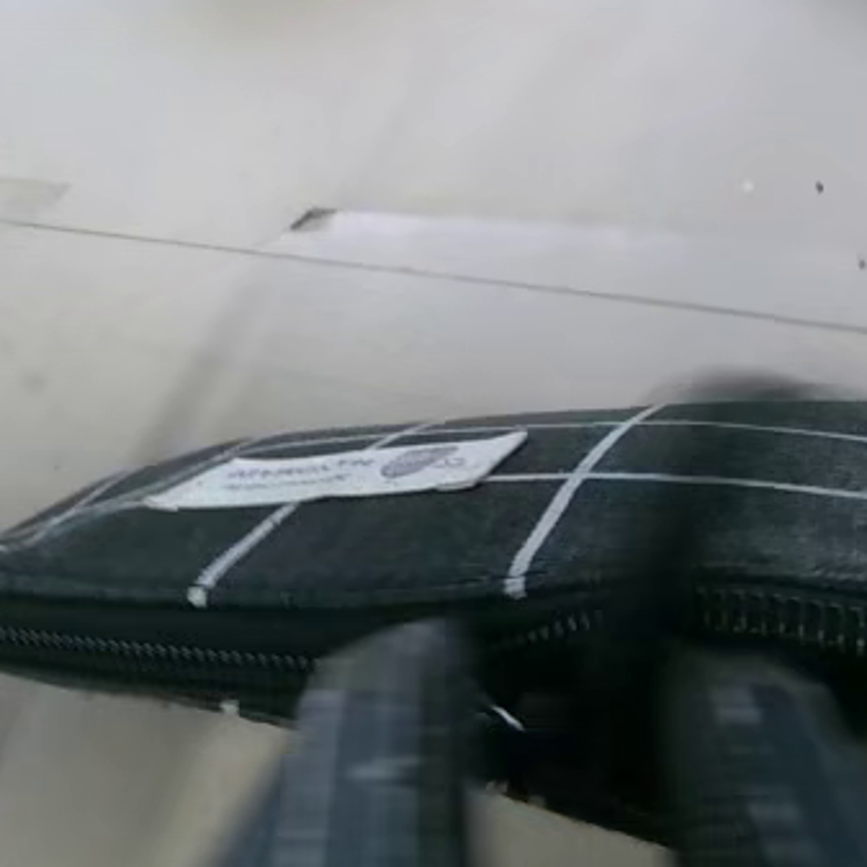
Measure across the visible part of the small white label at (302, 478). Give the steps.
True size ~ 5.1 cm
Endpoints: (157, 492), (503, 459)
Size in the image = sqrt((503 - 157)**2 + (492 - 459)**2) = 348 px
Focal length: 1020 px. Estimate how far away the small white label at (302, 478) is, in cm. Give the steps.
Depth = focal length * true size / size in the image = 1020 * 5.1 / 348 = 14.9 cm
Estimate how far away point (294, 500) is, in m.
0.131
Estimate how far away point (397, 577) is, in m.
0.103
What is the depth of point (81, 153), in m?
0.354
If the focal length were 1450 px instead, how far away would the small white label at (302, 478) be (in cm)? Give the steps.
Depth = focal length * true size / size in the image = 1450 * 5.1 / 348 = 21.2 cm
